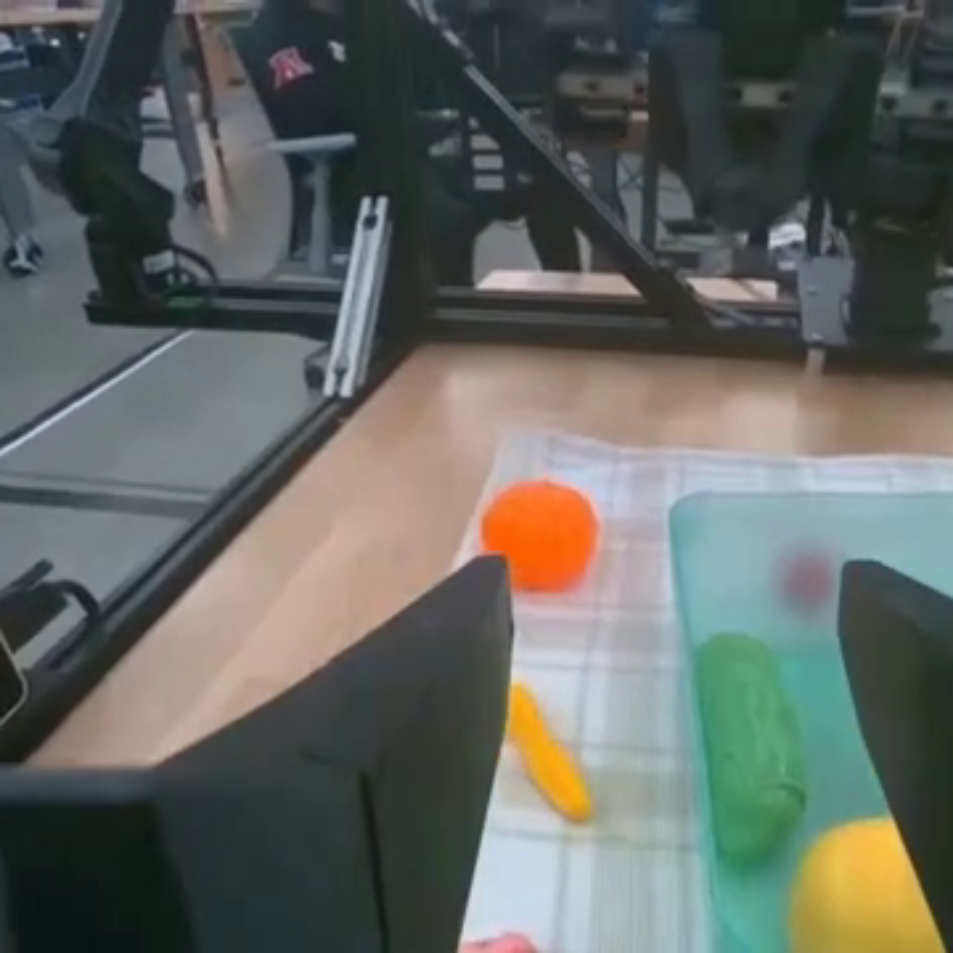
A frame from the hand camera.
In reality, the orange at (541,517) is 5.0 cm wide.
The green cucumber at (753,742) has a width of 3.1 cm.
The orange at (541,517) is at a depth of 37.6 cm.
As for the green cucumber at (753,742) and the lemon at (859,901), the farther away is the green cucumber.
